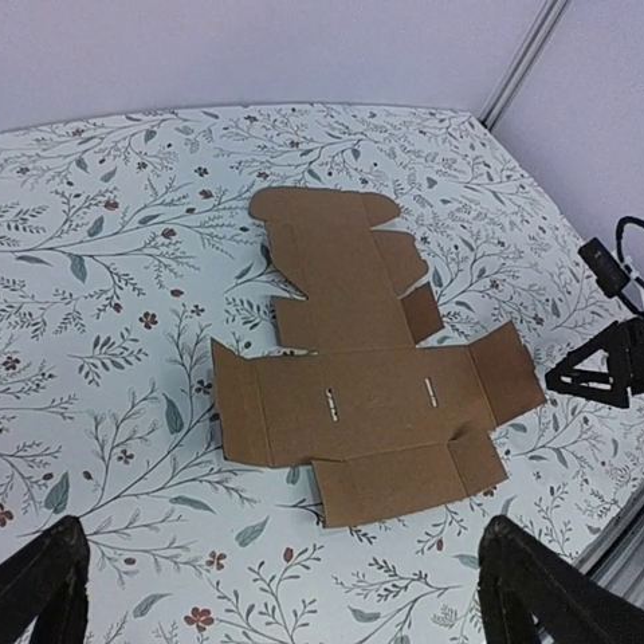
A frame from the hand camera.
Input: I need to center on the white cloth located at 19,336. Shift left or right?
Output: Left
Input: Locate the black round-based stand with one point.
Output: I can't answer that: there isn't a black round-based stand in the photo.
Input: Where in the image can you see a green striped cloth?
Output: I'd need a view that shows the green striped cloth, and this one doesn't.
